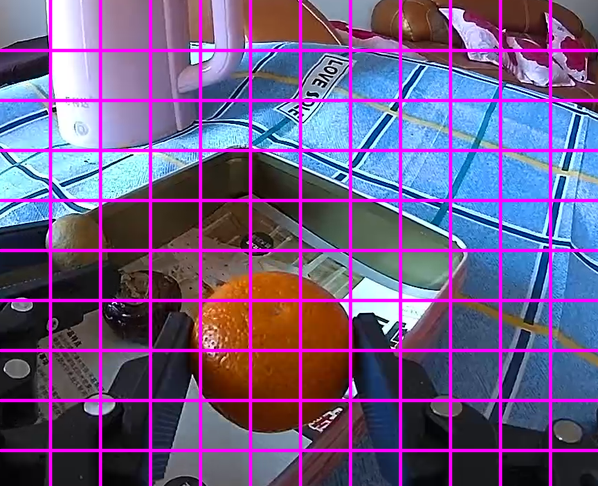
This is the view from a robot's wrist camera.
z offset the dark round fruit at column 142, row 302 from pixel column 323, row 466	2.0 inches
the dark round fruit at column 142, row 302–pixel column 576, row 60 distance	121.7 inches
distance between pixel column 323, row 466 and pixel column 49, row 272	5.3 inches
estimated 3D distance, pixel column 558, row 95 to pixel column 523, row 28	27.3 inches
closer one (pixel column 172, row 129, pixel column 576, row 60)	pixel column 172, row 129
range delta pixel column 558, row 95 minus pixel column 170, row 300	67.6 inches
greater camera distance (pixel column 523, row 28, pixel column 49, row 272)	pixel column 523, row 28
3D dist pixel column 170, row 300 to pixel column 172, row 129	8.9 inches
